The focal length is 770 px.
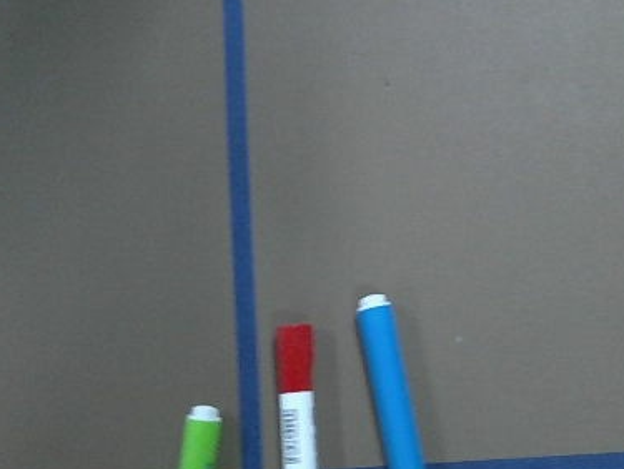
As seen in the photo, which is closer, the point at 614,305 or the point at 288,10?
the point at 614,305

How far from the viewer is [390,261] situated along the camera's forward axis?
1.187 ft

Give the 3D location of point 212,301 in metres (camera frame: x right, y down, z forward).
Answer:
(-0.048, 0.032, 0.367)

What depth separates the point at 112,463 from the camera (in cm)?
35.7

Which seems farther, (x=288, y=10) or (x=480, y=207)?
(x=288, y=10)

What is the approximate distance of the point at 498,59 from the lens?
1.229 ft

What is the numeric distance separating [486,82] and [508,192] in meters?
0.055

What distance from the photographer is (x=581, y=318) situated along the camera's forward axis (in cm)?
34.8

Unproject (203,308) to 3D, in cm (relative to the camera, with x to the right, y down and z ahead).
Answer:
(-5.2, 3.6, 36.7)

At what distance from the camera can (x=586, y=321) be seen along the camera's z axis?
347 millimetres

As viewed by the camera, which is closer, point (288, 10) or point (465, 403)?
point (465, 403)

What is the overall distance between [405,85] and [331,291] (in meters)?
0.106

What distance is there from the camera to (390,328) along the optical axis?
345mm

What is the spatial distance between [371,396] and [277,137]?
133 millimetres

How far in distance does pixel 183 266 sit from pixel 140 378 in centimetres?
5.7

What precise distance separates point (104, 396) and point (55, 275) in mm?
64

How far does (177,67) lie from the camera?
39.1 centimetres

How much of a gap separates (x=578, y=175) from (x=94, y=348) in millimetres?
244

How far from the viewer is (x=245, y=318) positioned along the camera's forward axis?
1.194 feet

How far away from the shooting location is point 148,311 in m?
0.369

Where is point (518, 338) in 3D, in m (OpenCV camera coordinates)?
(0.095, 0.048, 0.349)
